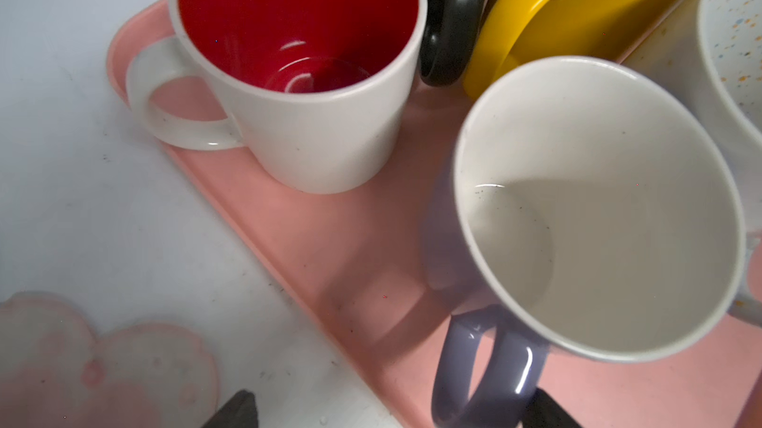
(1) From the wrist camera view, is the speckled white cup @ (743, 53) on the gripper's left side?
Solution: Nope
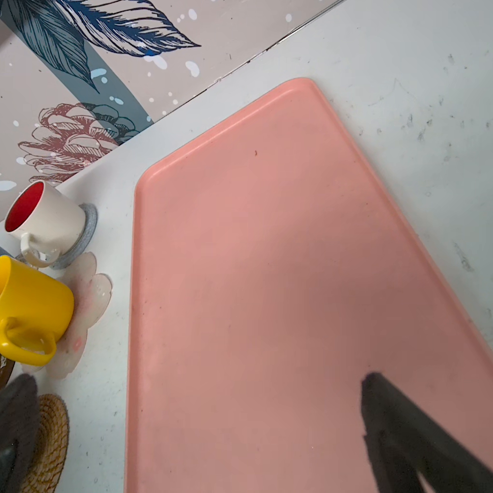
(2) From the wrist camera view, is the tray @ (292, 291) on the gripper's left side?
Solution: Nope
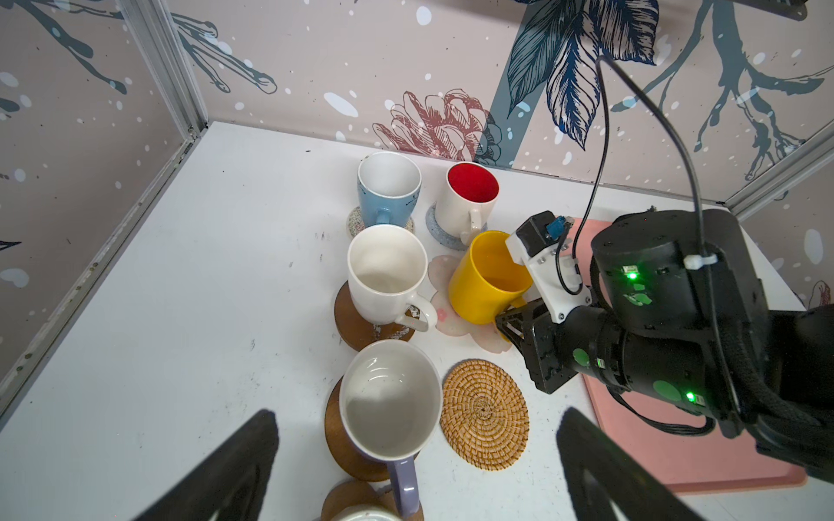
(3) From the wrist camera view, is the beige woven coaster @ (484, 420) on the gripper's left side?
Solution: Nope
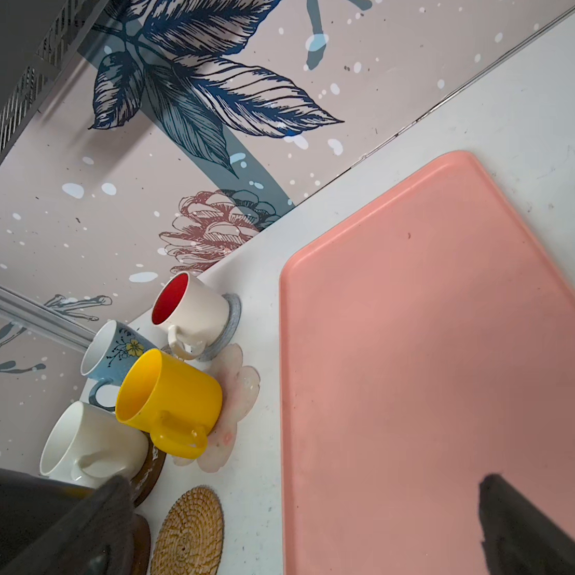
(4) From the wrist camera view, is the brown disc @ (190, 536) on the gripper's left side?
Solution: Yep
